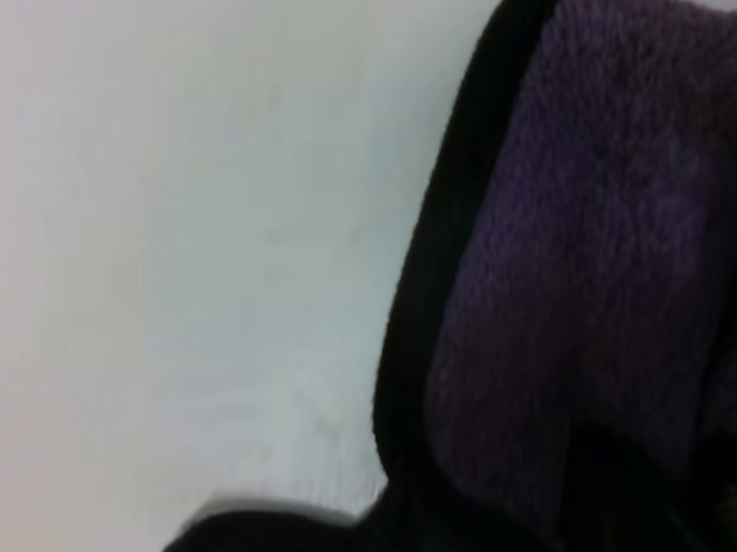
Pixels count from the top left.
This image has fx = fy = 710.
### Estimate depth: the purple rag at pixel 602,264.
12.3 centimetres

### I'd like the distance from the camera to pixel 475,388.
12.8 centimetres

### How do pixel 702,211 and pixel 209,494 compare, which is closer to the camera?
Pixel 702,211

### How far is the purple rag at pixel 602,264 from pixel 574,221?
0.9 centimetres

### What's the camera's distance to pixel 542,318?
12.5 centimetres

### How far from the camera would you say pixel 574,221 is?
12.3 centimetres

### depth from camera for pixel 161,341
14.2 centimetres

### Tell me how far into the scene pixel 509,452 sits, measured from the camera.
12.8 centimetres

